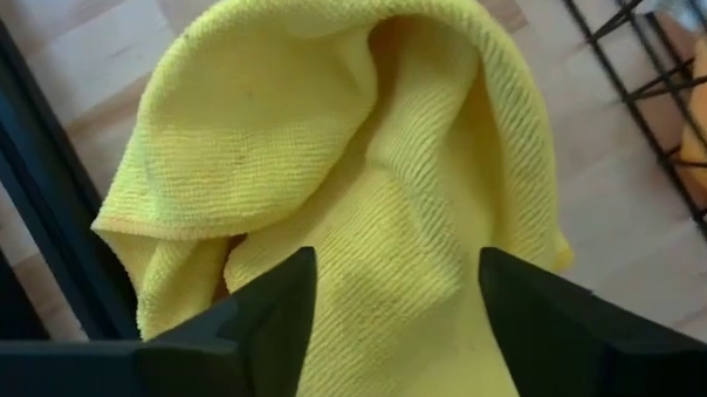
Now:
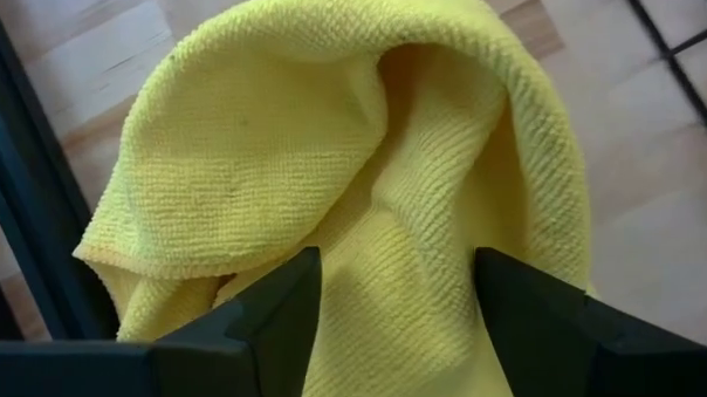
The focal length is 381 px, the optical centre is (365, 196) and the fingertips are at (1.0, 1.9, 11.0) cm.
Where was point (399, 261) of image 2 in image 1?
[394, 211]
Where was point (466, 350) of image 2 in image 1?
[456, 282]
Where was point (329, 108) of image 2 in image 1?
[323, 81]
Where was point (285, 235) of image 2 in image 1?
[291, 196]
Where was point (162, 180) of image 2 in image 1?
[177, 151]
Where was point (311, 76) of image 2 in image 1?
[307, 53]
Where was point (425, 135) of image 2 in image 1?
[411, 97]
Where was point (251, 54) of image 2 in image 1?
[257, 31]
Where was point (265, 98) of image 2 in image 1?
[266, 74]
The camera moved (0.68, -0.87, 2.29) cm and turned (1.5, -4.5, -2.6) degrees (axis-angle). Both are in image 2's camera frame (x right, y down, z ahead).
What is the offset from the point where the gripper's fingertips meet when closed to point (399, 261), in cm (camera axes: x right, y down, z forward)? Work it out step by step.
Match in image 1: (394, 211)
Lens distortion: small
With the camera's turn undone = (394, 211) rotated by (-1.5, 4.5, 2.6) degrees = (423, 223)
Shift in y = 223 - 261 = -38 px
Pixels from centre = 223 - 196 = 27 px
Depth = (focal length * move down - pixels from centre * move ahead) / shift = (381 * (-0.87) - 27 * 2.29) / (-38) = (-331.47 - 61.83) / (-38) = -393.3 / (-38) = 10.3 cm
Right of the camera = (x - centre x) * depth / focal length = (399 - 365) * 10.3 / 381 = 0.9 cm
Down from the camera = (y - centre y) * depth / focal length = (261 - 196) * 10.3 / 381 = 1.8 cm
Offset = (right, down, depth) - fingertips = (0.9, 1.8, 10.3) - (1.0, 1.9, 11.0) = (-0.1, -0.1, -0.7) cm
Would closing now pinch that exact spot? yes
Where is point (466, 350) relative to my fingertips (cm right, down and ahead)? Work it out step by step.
Match in image 1: (456, 282)
Lens distortion: small
With the camera's turn undone = (456, 282) rotated by (-1.5, 4.5, 2.6) degrees = (485, 299)
Shift in y = 299 - 350 = -51 px
Pixels from centre = 299 - 196 = 103 px
Depth = (focal length * move down - pixels from centre * move ahead) / shift = (381 * (-0.87) - 103 * 2.29) / (-51) = (-331.47 - 235.87) / (-51) = -567.34 / (-51) = 11.1 cm
Right of the camera = (x - centre x) * depth / focal length = (466 - 365) * 11.1 / 381 = 2.9 cm
Down from the camera = (y - centre y) * depth / focal length = (350 - 196) * 11.1 / 381 = 4.5 cm
Offset = (right, down, depth) - fingertips = (2.9, 4.5, 11.1) - (1.0, 1.9, 11.0) = (1.9, 2.6, 0.1) cm
Would closing now pinch that exact spot? no
